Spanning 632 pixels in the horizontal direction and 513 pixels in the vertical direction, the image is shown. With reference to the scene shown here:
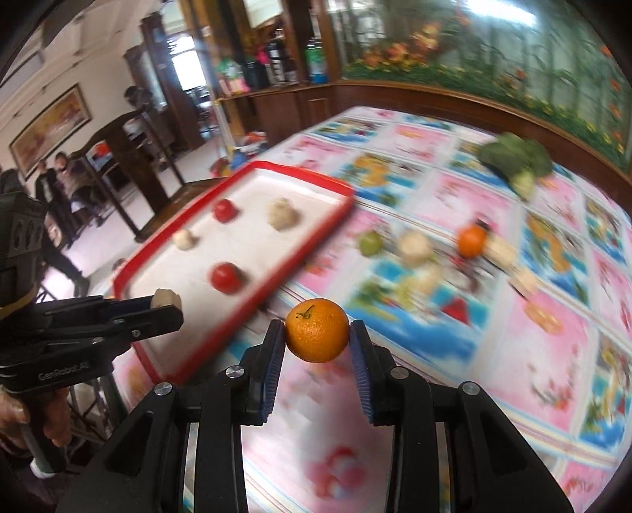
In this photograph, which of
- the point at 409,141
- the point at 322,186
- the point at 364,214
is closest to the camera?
the point at 364,214

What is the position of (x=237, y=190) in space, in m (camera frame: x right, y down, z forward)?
(-0.122, -0.117, 0.361)

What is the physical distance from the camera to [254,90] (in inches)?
52.77

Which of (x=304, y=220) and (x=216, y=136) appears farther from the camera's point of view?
(x=216, y=136)

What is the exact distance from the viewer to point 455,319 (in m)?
0.18

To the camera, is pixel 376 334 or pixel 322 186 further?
pixel 322 186

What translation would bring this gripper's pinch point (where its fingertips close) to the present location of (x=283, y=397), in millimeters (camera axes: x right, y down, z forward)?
(-24, 66, 35)

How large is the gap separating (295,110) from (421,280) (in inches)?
56.02

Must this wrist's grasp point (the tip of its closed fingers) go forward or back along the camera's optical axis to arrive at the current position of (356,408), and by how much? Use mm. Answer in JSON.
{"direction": "forward", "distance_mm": 21}

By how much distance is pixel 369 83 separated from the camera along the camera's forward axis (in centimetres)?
99.9

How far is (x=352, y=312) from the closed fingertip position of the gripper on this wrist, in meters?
0.08

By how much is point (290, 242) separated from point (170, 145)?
3884mm

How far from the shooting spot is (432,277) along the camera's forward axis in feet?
0.69

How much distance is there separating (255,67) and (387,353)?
5.884 feet

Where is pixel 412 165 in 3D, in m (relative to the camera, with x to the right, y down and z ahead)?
(0.155, -0.155, 0.339)

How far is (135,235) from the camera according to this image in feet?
2.74

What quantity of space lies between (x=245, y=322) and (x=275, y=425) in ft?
0.32

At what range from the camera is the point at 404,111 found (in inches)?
39.84

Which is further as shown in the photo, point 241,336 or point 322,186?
point 322,186

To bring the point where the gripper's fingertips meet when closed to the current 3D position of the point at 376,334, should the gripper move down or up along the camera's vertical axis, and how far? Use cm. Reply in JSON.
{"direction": "down", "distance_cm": 2.1}

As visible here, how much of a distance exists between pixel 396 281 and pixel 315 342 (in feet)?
0.43

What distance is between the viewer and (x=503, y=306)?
171mm

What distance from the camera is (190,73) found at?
2.51 metres

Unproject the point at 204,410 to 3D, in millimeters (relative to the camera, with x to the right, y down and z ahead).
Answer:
(-32, 43, 56)

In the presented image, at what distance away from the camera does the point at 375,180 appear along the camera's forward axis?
32.3cm

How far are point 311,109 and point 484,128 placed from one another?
981 mm

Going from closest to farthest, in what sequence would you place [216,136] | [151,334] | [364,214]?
[151,334] < [364,214] < [216,136]
